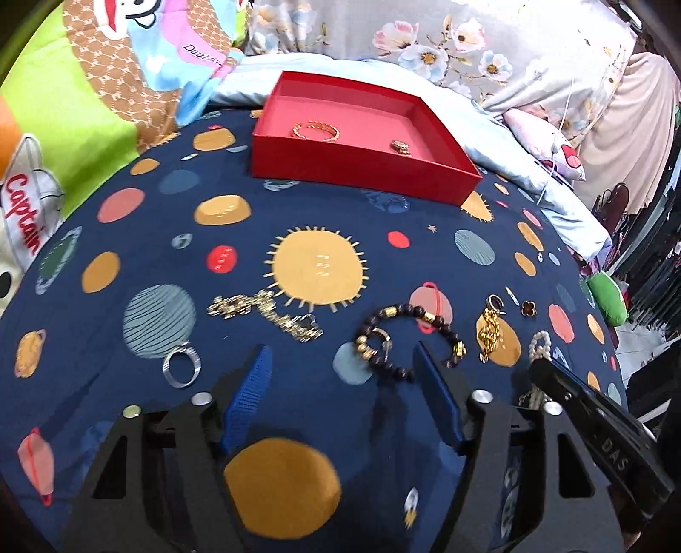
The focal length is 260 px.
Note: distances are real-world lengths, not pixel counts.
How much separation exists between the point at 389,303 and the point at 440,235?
10.6 centimetres

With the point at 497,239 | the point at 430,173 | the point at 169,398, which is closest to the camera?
the point at 169,398

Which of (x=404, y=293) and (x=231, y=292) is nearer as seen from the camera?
(x=231, y=292)

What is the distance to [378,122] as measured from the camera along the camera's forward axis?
35.9 centimetres

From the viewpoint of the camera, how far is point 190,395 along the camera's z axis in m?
0.10

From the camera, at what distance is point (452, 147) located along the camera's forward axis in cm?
29.4

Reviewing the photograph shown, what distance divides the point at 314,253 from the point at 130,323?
131 mm

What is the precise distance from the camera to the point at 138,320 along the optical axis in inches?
4.62

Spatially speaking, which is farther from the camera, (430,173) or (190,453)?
(430,173)

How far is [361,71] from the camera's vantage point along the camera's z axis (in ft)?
2.60

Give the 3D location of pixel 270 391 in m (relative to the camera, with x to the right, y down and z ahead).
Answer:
(-0.035, 0.057, 0.117)

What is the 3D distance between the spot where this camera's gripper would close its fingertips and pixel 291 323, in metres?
0.03

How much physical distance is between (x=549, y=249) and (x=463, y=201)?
0.18 metres

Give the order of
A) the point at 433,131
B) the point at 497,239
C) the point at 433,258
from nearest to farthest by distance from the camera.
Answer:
the point at 433,258
the point at 497,239
the point at 433,131

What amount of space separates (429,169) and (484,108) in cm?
116.1

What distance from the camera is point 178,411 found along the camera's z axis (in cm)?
6.1

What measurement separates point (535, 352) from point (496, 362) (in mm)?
33

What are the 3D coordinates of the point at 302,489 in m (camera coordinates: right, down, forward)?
(-0.018, 0.097, 0.089)

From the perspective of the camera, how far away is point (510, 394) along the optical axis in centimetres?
14.1

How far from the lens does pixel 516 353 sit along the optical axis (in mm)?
165

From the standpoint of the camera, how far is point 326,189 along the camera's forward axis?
9.36 inches

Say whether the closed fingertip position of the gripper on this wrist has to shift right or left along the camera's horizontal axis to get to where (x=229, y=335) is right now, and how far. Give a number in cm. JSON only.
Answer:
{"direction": "left", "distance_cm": 6.0}

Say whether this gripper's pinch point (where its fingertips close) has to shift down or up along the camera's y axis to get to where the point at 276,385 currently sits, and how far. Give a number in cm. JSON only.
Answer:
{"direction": "down", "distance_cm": 2.0}

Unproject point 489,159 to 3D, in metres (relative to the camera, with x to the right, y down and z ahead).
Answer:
(0.300, -0.237, 0.430)

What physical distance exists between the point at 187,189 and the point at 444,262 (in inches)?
9.33

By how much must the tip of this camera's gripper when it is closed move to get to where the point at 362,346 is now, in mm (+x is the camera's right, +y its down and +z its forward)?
(12, 3, 6)
